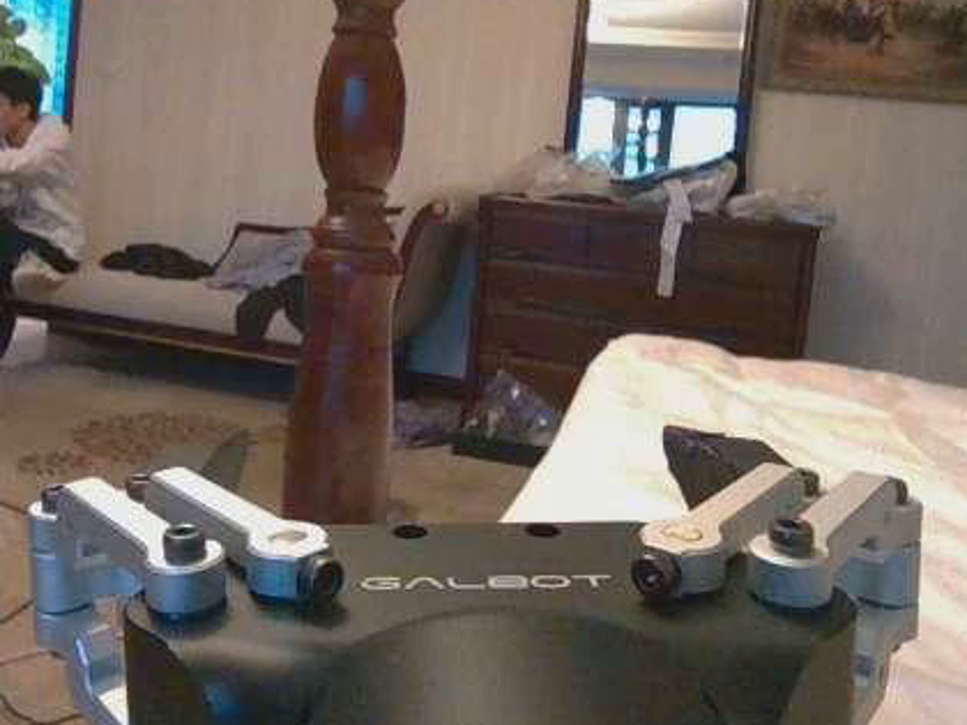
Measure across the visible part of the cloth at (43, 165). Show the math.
True span ≈ 39.2 cm
Edges: (5, 210), (70, 135)
Apparent span = √((70 − 5)² + (210 − 135)²) = 99 px
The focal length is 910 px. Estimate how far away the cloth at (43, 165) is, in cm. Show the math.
Distance = focal length × true span / apparent span = 910 × 39.2 / 99 = 360.3 cm
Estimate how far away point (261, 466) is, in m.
2.767
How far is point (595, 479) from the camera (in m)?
0.901
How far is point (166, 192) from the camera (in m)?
4.325
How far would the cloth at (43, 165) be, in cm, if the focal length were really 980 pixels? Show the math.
Distance = focal length × true span / apparent span = 980 × 39.2 / 99 = 388.0 cm
